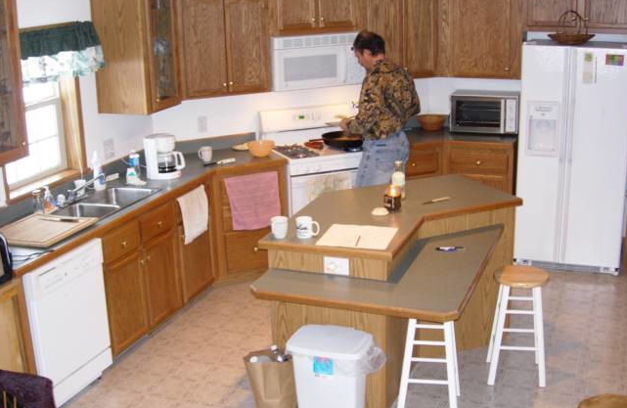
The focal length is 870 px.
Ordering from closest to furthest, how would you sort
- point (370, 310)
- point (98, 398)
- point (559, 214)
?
point (370, 310) → point (98, 398) → point (559, 214)

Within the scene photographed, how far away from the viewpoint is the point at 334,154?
6.62 m

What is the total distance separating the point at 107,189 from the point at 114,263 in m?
0.84

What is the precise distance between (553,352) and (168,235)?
255cm

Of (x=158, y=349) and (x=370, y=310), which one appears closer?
(x=370, y=310)

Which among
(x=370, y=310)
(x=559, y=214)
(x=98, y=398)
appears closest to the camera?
(x=370, y=310)

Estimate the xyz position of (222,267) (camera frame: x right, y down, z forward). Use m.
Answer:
(-0.67, 0.47, 6.41)

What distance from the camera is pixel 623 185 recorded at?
6409 millimetres

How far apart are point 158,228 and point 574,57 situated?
3230 millimetres

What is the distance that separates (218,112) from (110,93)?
3.80 ft

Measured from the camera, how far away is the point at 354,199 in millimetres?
5319

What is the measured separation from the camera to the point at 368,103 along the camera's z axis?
6007 mm

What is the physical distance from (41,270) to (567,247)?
13.1ft

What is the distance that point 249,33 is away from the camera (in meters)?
6.45

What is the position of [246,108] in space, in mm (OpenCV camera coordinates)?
(-531, -764, 6911)

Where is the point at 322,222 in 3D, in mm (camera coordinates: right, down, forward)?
(49, 104, 4840)

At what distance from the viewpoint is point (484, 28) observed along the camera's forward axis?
6.88 meters

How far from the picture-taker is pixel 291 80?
672 cm

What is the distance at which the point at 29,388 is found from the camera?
10.9 feet

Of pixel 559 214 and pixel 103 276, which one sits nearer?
pixel 103 276

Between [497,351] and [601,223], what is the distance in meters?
2.15

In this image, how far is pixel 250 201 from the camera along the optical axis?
249 inches
